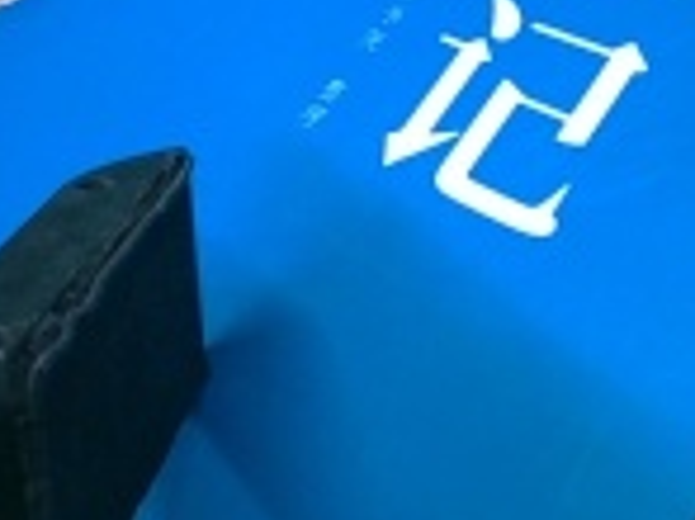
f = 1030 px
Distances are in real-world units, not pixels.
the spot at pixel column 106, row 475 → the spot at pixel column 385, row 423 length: 2.1 centimeters
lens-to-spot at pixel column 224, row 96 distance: 10.7 centimeters
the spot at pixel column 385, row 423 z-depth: 8.3 centimeters
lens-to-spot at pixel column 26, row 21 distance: 13.5 centimeters
